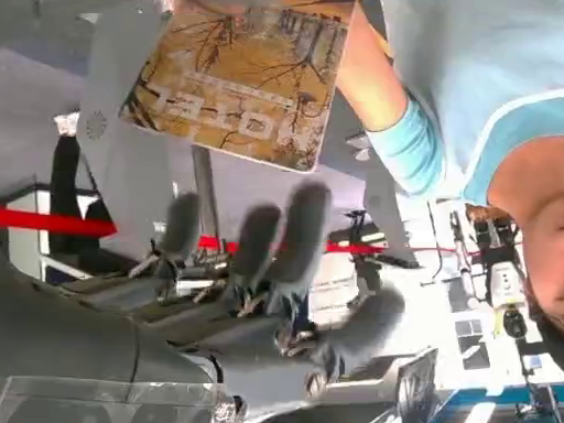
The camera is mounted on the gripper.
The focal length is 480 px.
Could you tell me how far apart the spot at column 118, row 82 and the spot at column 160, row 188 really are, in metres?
It comes to 0.354m.
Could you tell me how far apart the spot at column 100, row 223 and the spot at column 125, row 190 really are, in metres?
It comes to 0.125m.
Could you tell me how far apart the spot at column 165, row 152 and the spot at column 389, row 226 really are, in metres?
It comes to 2.108m.
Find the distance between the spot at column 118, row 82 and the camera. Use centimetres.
Around 147.8cm.
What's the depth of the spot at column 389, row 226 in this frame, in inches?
Depth: 130.8in.
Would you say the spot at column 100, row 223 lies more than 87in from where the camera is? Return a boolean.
False
